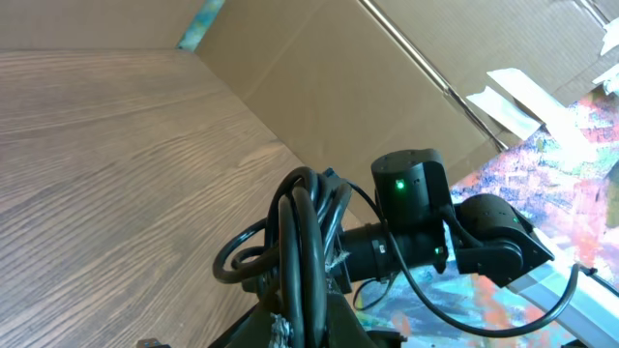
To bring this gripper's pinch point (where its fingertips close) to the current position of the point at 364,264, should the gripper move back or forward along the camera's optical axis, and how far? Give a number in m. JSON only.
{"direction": "forward", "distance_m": 0.233}

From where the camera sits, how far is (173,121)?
688mm

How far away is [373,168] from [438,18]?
0.60 m

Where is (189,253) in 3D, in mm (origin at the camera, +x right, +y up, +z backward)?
(-198, -129, -509)

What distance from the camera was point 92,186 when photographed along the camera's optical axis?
46.7 cm

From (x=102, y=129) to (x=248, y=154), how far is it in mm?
335

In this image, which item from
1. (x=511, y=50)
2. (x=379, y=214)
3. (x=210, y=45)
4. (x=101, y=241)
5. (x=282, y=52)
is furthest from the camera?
(x=210, y=45)

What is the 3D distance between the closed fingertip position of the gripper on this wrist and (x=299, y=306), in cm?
2.6

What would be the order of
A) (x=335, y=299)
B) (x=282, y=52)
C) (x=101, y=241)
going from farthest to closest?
(x=282, y=52) > (x=101, y=241) > (x=335, y=299)

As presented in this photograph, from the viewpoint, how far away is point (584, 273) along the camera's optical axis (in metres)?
0.31

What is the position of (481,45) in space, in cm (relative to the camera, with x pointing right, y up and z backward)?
(40.3, 30.4, -73.7)

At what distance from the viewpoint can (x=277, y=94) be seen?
92.5 centimetres

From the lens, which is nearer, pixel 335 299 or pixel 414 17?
pixel 335 299

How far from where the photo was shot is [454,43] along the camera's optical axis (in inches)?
29.52

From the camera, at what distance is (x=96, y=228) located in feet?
1.42

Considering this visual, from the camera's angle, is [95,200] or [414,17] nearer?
[95,200]

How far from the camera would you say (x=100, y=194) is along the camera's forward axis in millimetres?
467

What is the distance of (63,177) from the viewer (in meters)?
0.45

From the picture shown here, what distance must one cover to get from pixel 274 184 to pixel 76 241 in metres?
0.45

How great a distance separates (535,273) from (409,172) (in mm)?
157

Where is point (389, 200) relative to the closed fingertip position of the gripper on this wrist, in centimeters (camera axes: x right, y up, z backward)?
(8.0, 0.8, -22.1)

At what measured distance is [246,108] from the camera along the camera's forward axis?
3.125ft

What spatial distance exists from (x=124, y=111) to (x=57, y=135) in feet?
0.47

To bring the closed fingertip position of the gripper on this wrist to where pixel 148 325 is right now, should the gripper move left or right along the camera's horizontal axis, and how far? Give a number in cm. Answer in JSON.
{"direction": "left", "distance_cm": 20.9}

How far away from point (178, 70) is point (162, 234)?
512 millimetres

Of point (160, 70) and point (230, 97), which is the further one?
point (230, 97)

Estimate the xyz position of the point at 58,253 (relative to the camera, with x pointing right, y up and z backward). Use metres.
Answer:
(-0.311, -0.098, -0.383)
